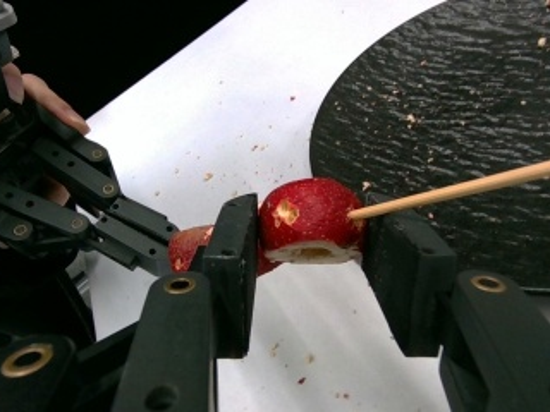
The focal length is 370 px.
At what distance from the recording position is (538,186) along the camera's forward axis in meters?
0.151

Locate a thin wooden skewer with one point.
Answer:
[504,179]

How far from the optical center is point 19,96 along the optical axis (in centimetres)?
18.0

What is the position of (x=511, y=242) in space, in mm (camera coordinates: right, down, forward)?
(88, 14, 137)

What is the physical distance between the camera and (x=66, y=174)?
177 mm

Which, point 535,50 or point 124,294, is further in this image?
point 124,294

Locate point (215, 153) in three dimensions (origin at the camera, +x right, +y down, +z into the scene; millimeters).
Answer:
(-47, -42, 301)

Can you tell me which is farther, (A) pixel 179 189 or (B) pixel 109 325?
(A) pixel 179 189

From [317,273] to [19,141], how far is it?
156mm

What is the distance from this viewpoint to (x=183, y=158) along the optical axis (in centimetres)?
31.9

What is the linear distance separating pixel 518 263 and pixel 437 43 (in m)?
0.160

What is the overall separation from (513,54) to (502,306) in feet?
0.650

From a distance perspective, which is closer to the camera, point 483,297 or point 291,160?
point 483,297

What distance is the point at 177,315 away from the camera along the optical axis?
0.061 metres

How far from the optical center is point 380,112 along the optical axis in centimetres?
22.0

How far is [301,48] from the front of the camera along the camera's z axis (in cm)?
34.3

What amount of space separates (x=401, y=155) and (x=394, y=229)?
0.125 m

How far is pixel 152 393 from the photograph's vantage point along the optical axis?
0.152 feet
